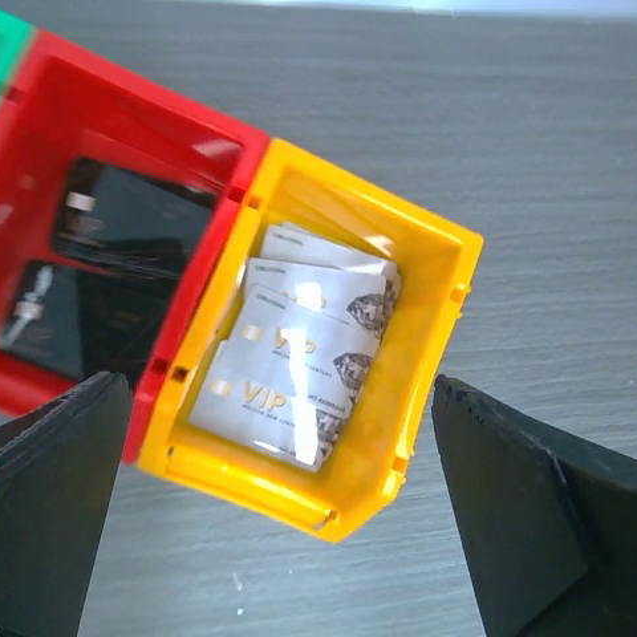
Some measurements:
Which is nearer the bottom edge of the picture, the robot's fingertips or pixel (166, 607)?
Pixel (166, 607) is closer to the bottom edge than the robot's fingertips.

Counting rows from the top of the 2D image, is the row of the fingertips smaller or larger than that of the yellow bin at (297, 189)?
The row number is larger for the fingertips.

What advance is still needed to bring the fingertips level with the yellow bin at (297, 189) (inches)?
It's 5.7 in.

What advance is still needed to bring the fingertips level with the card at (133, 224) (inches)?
It's 6.3 in.

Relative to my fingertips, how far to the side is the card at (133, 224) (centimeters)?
8.9 cm to the left, roughly.

